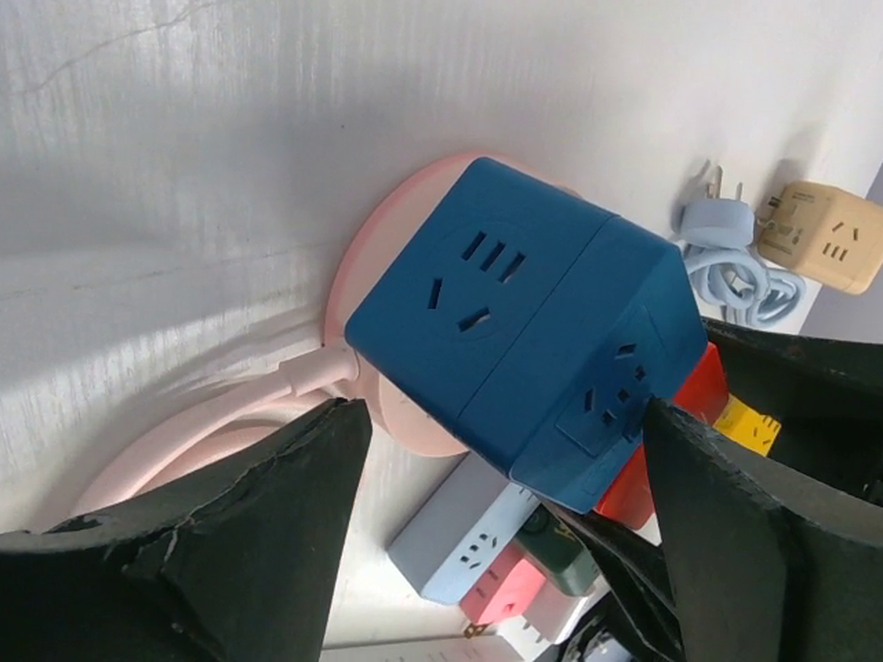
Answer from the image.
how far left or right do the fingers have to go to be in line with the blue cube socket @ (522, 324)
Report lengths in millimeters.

4 right

